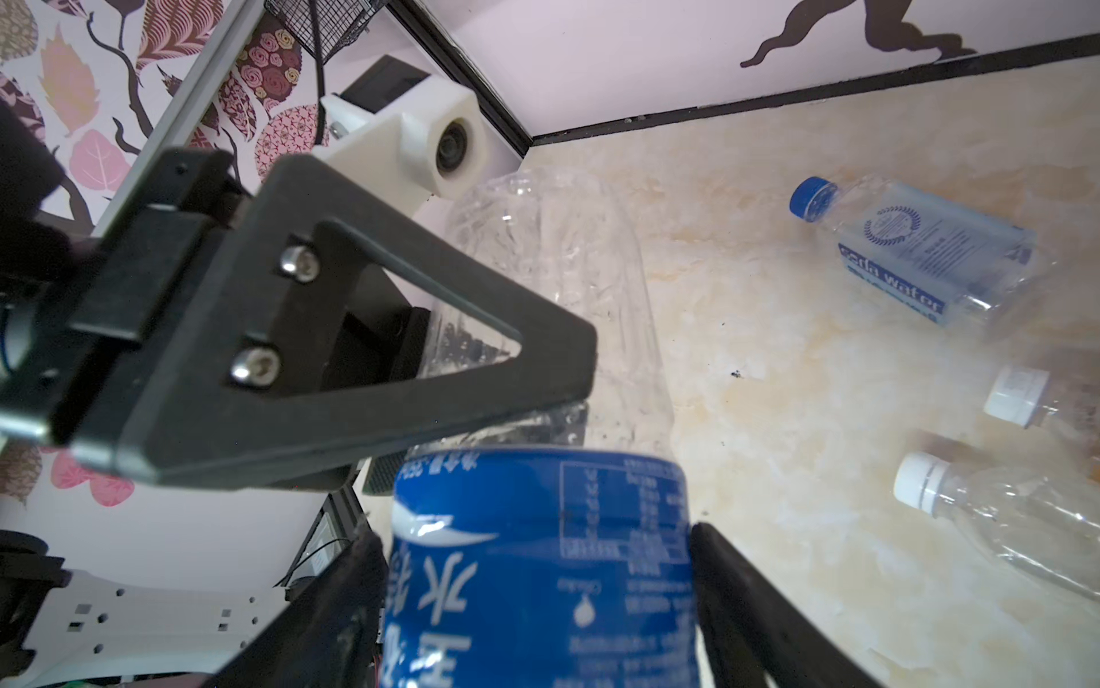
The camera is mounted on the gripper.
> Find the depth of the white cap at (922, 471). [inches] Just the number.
9.0
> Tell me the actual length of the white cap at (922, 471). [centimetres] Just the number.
3.1
